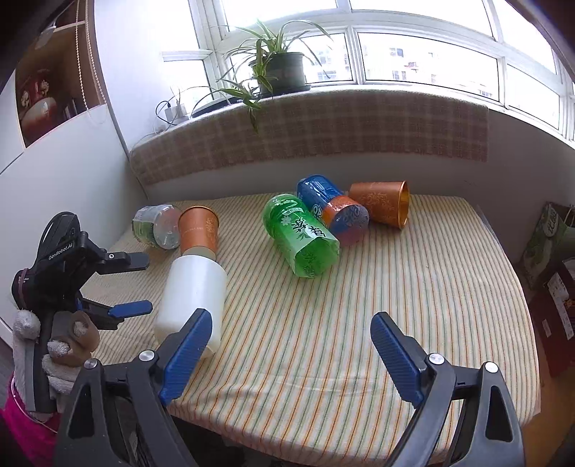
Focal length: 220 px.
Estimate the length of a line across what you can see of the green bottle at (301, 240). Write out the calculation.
True size ≈ 12.2 cm
Opposite edges: (267, 201), (327, 269)
Size in the image = sqrt((327 - 267)^2 + (269 - 201)^2) = 91 px
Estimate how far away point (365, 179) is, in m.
0.431
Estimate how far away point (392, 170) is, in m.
0.401
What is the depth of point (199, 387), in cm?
18.4
